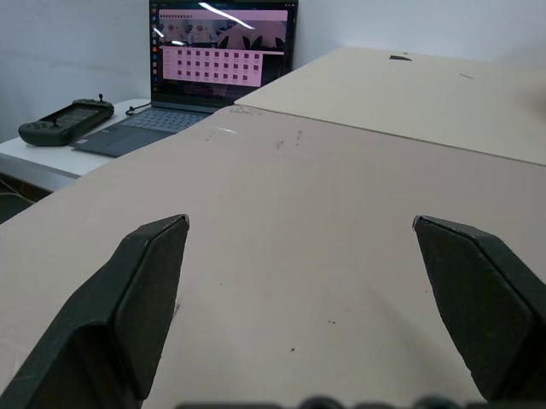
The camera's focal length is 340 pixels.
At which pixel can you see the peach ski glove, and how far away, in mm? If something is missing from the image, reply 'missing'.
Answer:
missing
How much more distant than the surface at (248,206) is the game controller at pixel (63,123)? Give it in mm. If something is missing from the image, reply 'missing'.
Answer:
roughly 431 mm
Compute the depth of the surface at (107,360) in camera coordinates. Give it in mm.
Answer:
roughly 61 mm
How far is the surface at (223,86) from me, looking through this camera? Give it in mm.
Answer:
roughly 733 mm
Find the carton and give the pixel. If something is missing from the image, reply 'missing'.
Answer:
missing
